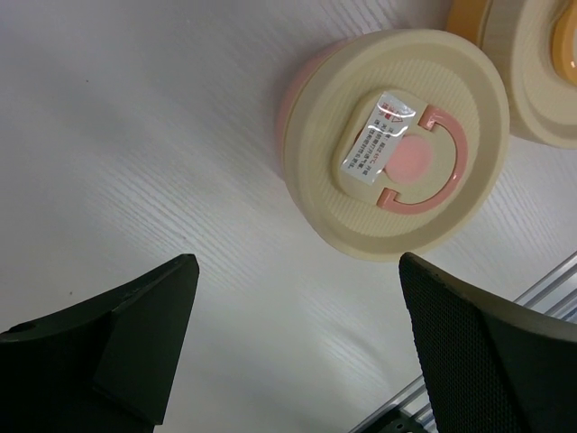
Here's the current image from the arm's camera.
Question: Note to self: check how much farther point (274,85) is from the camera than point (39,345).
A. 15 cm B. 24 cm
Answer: A.

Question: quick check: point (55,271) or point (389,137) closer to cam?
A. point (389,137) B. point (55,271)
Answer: A.

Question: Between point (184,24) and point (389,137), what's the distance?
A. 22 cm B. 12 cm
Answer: B.

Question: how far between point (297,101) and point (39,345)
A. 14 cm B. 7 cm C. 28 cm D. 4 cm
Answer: A.

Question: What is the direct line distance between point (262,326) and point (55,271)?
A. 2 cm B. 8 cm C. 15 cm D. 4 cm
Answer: C.

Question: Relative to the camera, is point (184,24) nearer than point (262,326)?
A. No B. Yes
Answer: B.

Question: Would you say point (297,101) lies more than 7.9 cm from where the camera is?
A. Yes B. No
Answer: A.

